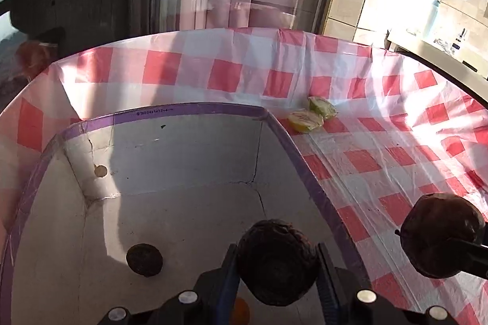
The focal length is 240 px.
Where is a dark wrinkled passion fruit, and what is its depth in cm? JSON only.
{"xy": [278, 268], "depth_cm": 10.4}
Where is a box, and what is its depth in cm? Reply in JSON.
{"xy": [185, 204], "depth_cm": 28.8}
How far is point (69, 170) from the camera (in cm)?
20.4
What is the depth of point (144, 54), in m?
0.283
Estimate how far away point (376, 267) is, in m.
0.279
